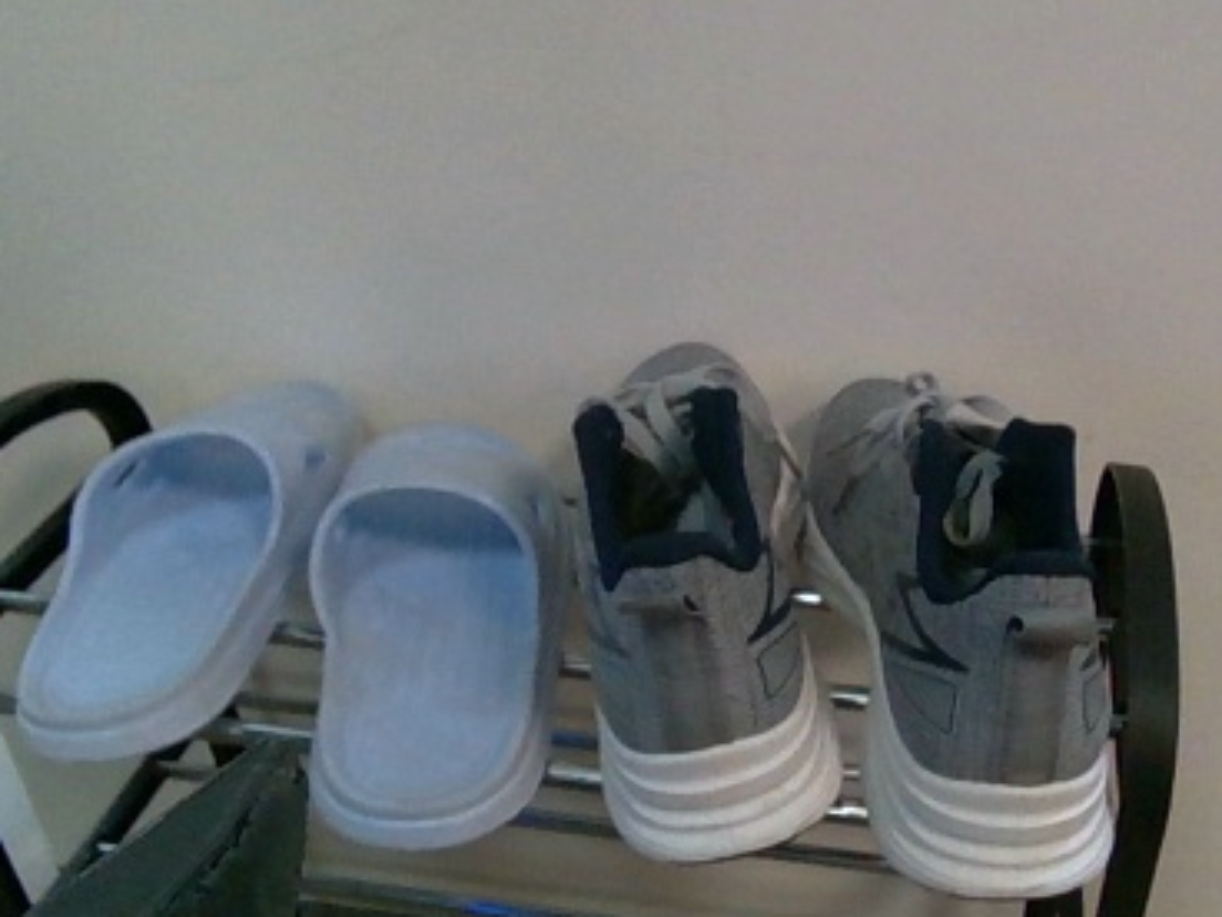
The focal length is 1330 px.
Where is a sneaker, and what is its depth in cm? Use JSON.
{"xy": [722, 765], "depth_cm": 42.4}
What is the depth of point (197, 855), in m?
0.083
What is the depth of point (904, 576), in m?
0.425
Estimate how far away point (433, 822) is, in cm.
44.2
